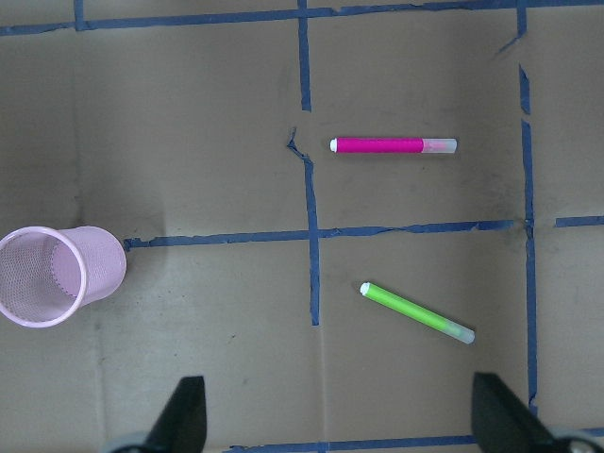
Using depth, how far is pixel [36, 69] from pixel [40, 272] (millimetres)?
Around 221 mm.
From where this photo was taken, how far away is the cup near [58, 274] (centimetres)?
Estimated at 46.7 cm.
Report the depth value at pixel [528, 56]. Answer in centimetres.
Roughly 47.2 cm.
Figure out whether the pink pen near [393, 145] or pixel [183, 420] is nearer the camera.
Closer: pixel [183, 420]
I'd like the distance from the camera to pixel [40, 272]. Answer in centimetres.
I'd estimate 44.3 cm.
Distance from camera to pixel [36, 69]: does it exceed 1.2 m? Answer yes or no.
No
